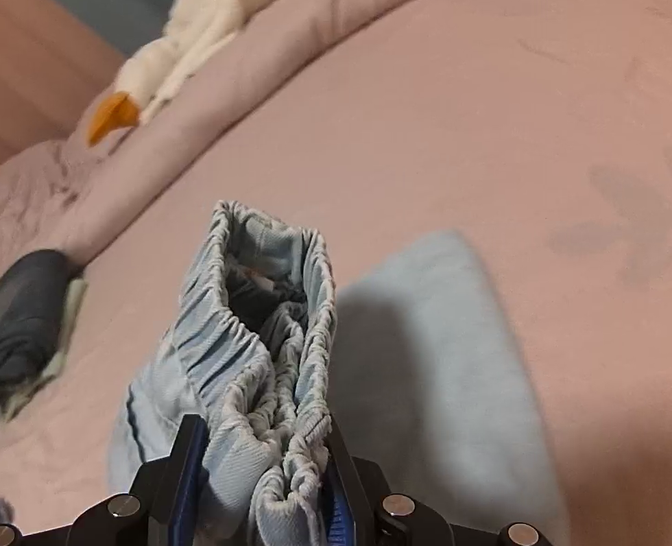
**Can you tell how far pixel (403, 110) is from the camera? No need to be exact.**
0.32 metres from the camera.

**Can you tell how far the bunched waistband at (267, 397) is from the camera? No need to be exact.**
0.11 metres from the camera.

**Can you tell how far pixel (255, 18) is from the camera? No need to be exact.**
0.55 metres from the camera.

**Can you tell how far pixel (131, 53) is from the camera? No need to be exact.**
1.11 metres from the camera.

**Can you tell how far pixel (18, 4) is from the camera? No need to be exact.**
0.86 metres from the camera.

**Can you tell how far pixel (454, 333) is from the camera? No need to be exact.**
0.19 metres from the camera.

